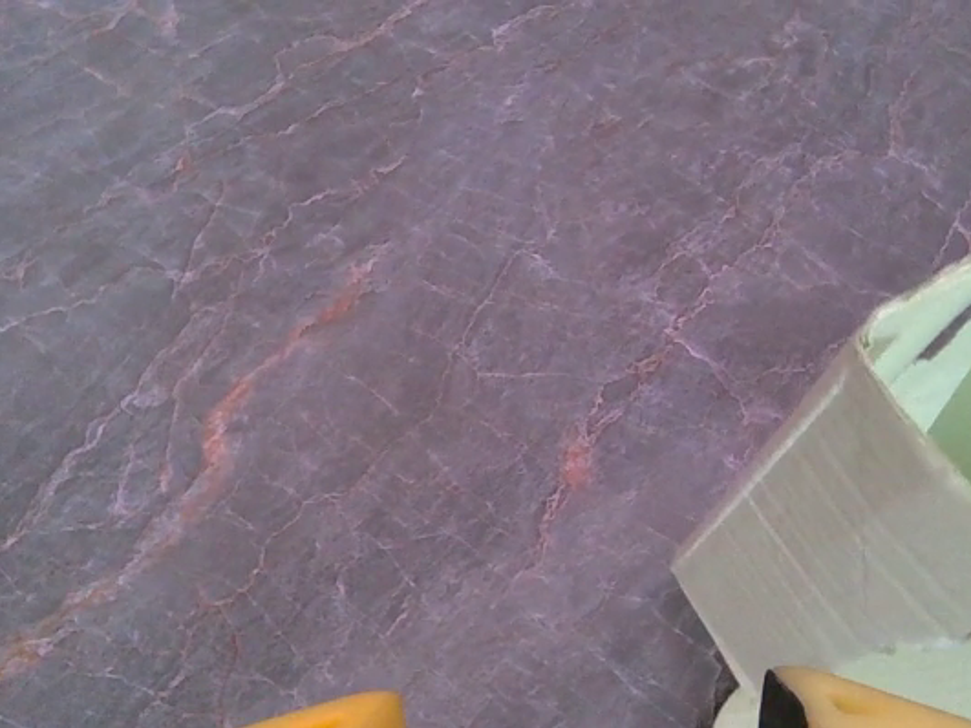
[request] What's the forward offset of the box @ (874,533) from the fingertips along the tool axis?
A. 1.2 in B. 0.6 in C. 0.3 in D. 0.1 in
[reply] A
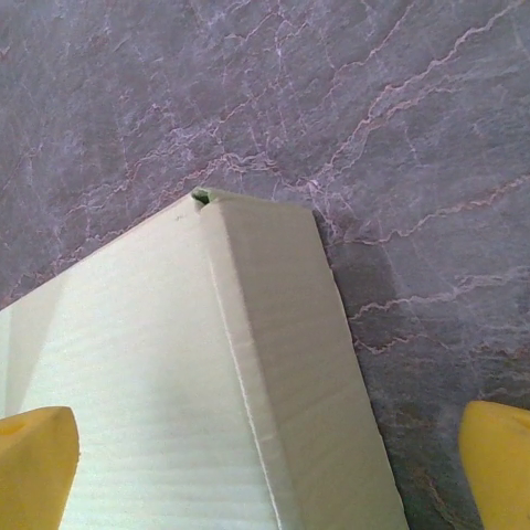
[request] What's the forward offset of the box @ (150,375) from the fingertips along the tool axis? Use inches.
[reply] 0.4 in
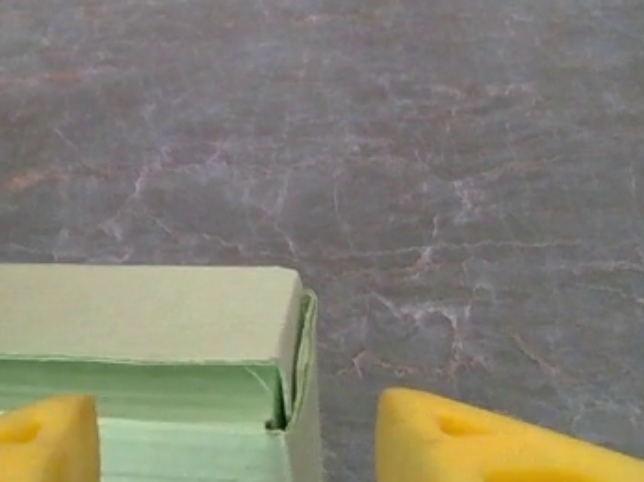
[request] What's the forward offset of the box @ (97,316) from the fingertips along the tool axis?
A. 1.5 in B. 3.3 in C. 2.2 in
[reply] A
